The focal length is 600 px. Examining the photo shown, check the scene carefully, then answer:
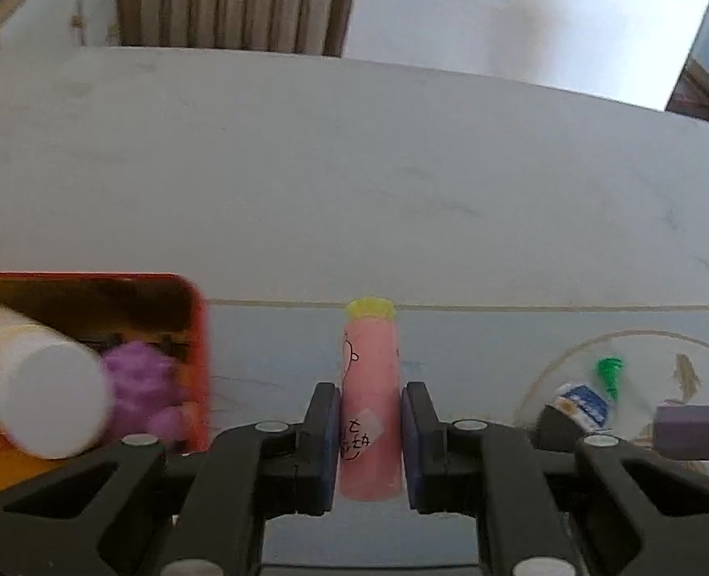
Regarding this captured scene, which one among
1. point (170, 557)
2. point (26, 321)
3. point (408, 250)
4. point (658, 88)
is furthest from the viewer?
point (658, 88)

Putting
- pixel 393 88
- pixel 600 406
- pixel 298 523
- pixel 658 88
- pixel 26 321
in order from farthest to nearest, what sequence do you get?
pixel 658 88
pixel 393 88
pixel 600 406
pixel 298 523
pixel 26 321

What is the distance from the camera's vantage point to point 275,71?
51.9 cm

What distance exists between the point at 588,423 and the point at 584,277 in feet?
0.434

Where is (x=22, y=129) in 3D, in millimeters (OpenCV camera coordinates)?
(-270, -124, 420)

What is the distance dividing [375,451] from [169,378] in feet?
0.439

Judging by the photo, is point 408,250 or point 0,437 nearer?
point 0,437

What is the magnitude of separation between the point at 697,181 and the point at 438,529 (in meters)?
0.436

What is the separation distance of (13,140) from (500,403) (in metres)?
0.403

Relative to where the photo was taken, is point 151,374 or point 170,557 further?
point 151,374

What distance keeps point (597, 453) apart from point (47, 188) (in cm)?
39.8

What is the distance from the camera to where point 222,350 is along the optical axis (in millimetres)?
316

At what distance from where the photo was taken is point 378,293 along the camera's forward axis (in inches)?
14.11

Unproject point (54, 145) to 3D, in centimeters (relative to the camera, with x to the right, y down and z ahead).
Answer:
(-23.2, -10.6, 41.1)

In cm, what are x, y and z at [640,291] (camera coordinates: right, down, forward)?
(20.2, 0.4, 39.2)

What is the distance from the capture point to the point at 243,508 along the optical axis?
0.078 m

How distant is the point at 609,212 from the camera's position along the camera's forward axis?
0.449 meters

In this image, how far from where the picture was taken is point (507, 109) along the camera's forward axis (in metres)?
0.531

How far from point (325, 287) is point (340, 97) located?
8.66 inches

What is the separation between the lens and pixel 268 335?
1.071ft

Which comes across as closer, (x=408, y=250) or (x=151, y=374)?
(x=151, y=374)

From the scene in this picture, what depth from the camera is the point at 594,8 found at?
3.757 feet

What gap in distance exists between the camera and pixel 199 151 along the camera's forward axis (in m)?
0.427
